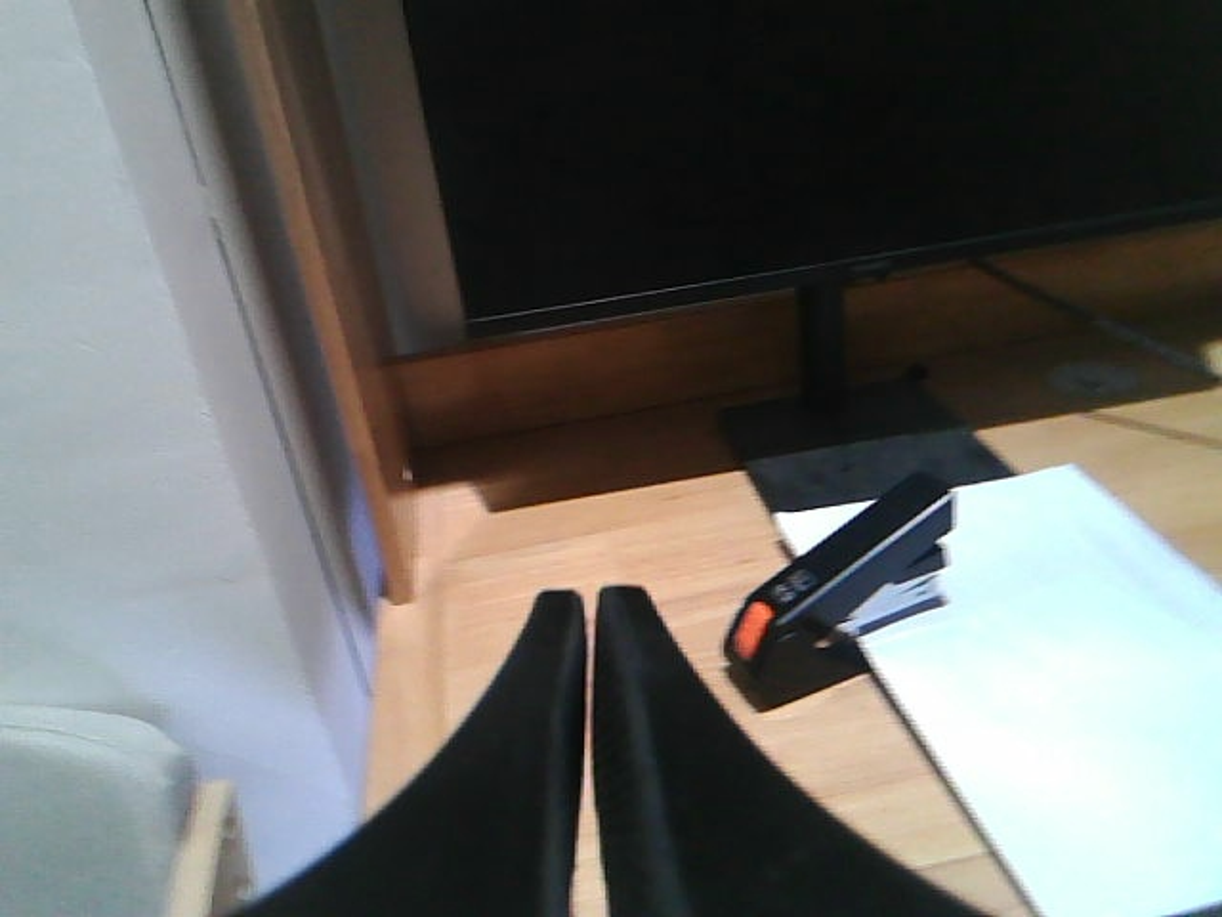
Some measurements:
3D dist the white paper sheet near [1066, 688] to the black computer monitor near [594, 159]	38.3 centimetres
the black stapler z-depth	48.7 centimetres
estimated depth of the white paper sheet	47.1 centimetres
